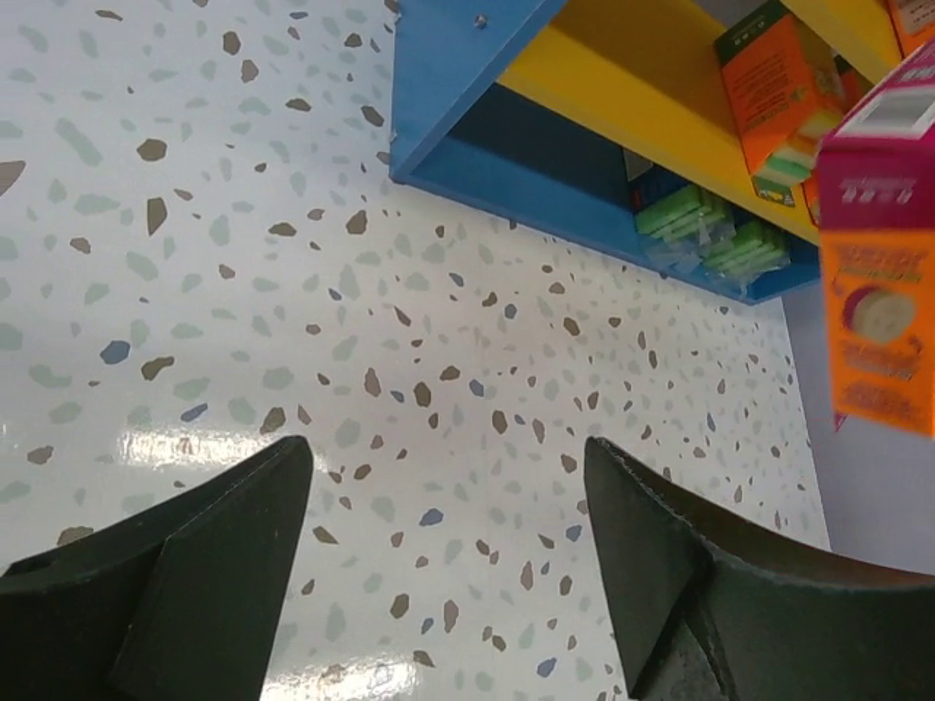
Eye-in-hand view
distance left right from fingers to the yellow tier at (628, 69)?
right 13 cm

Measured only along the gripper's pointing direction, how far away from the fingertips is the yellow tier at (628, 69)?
approx. 37 cm

